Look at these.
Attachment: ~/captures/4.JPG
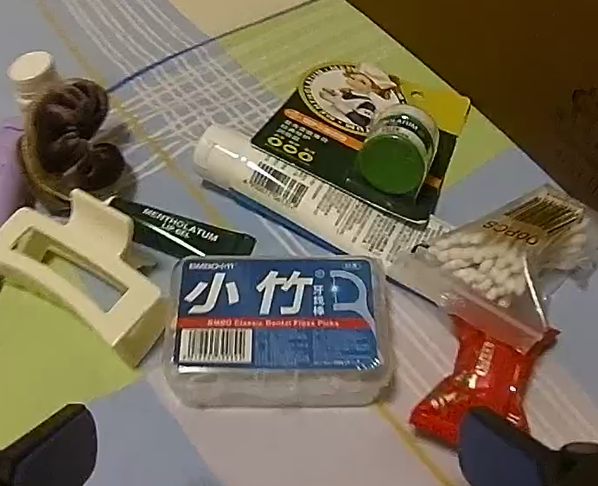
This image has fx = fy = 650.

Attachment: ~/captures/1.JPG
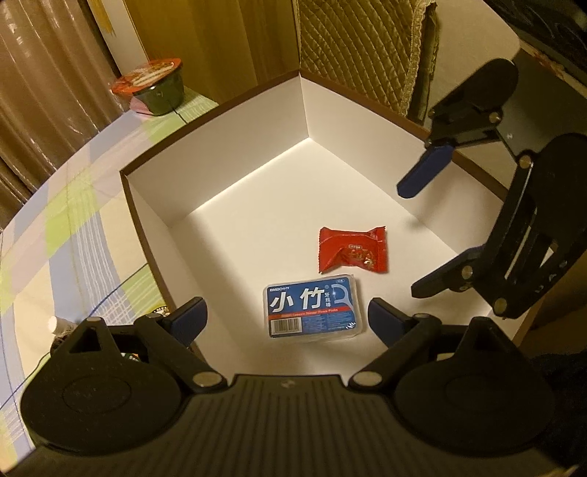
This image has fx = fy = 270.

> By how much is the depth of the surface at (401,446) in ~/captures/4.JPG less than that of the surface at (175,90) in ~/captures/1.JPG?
0.229 m
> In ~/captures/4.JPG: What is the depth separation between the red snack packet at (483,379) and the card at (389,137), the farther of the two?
0.051 m
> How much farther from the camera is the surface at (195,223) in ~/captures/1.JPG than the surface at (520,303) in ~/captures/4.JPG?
0.093 m
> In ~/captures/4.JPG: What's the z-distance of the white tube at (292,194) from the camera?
0.289 m
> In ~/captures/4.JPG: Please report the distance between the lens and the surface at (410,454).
0.241 m
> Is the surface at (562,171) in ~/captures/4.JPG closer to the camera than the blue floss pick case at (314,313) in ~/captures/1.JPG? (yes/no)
no
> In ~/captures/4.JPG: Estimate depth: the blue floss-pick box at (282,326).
0.240 m
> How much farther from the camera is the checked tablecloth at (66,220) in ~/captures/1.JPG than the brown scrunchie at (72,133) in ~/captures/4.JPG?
0.114 m
